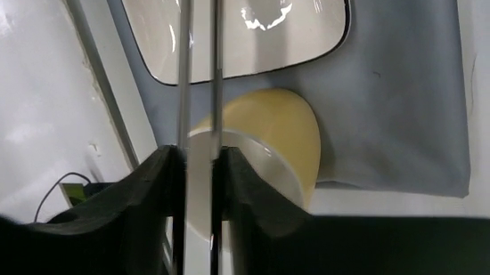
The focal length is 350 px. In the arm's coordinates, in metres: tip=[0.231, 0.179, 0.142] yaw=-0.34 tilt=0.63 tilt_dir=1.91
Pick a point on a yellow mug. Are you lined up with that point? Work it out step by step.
Yellow mug: pixel (271, 124)
Spot straight below the gripper: (229, 123)
Error right in the image ≈ 0.017 m
Error up in the image ≈ -0.003 m
Image right, in the arm's axes = (cos(yaw), sin(yaw)) = (cos(-0.34), sin(-0.34)) = (0.943, -0.333)
Image up, in the arm's axes = (-sin(yaw), cos(yaw)) = (0.333, 0.943)
Move = error right × image right + error up × image up = 0.017 × (0.943, -0.333) + (-0.003) × (0.333, 0.943) = (0.015, -0.008) m
New position = tip + move = (0.231, 0.179) + (0.015, -0.008) = (0.246, 0.171) m
Distance to move = √(0.015² + (-0.008)²) = 0.017 m
Lined up (within 0.02 m)? 0.017 < 0.02, so yes
